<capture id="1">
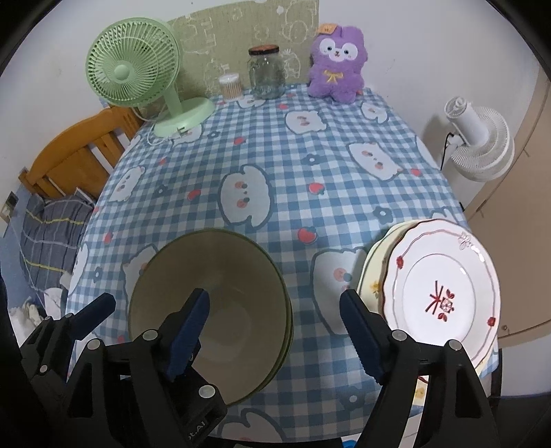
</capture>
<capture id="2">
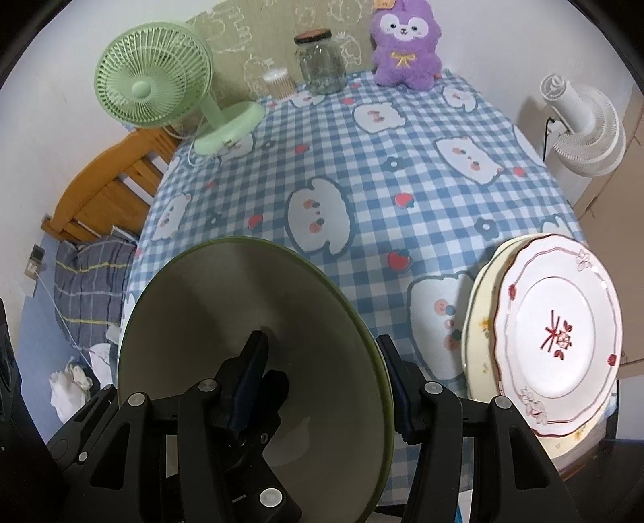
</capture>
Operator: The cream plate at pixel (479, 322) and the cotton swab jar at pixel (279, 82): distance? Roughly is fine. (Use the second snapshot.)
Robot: 515 millimetres
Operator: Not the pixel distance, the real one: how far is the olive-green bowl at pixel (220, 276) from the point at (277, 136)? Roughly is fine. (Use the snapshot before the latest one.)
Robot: 301 millimetres
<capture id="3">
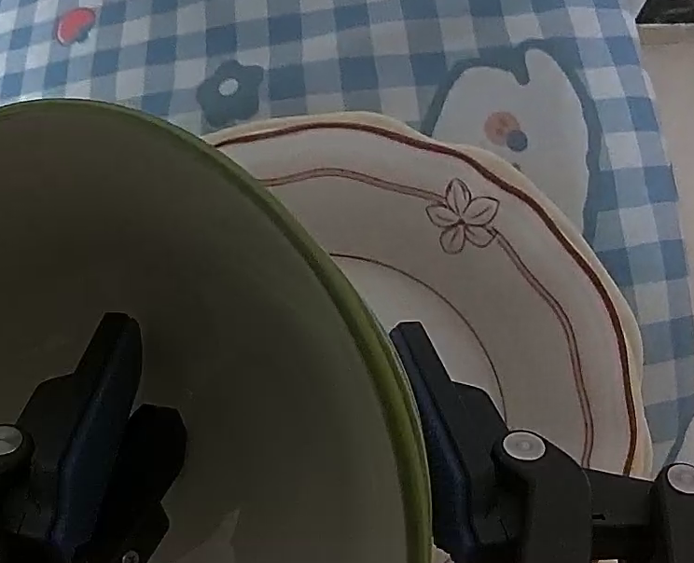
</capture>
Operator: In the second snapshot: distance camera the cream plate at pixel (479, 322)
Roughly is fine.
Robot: 159 millimetres
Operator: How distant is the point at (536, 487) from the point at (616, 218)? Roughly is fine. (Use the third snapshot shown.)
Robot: 152 millimetres
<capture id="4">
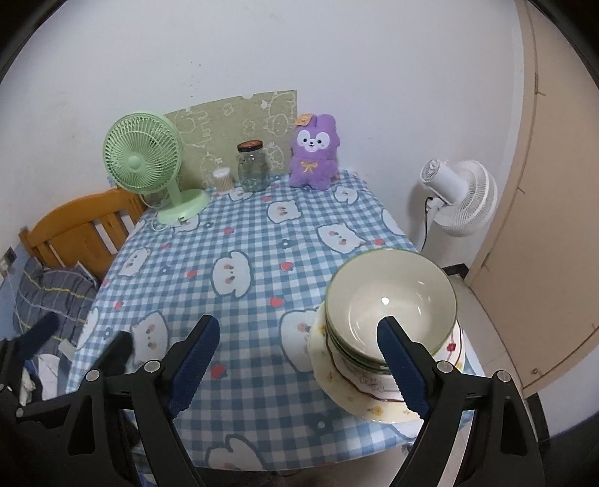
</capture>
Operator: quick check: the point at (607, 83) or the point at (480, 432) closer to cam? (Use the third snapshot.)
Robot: the point at (480, 432)
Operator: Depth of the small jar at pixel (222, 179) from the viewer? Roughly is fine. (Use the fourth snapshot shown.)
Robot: 610 millimetres
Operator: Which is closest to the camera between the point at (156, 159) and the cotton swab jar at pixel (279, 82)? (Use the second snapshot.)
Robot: the cotton swab jar at pixel (279, 82)
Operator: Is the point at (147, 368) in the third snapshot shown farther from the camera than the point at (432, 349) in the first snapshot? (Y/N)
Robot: Y
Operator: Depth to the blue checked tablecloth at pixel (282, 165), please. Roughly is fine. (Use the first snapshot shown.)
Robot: 322 millimetres
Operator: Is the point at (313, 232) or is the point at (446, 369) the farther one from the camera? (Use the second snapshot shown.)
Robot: the point at (313, 232)
